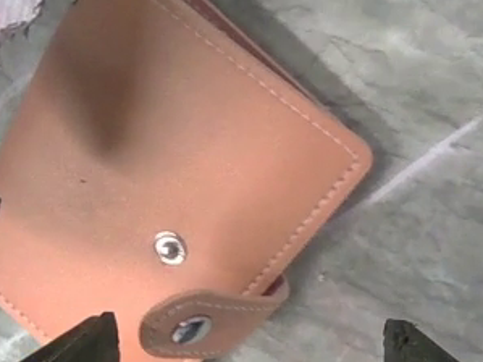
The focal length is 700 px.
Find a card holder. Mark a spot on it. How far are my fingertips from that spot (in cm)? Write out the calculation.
Where the fingertips would meet: at (245, 330), depth ≈ 14.9 cm
Card holder: at (176, 172), depth ≈ 16.9 cm
Ahead = object depth − fingertip depth = 16.9 − 14.9 = 2.0 cm
Right of the fingertips ≈ -1.7 cm
Down from the fingertips ≈ -3.6 cm
Distance = √(ahead² + right² + down²) = √(2.0² + (-1.7)² + (-3.6)²) = 4.5 cm
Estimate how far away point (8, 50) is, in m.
0.194
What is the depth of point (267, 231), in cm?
16.9
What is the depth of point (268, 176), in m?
0.163
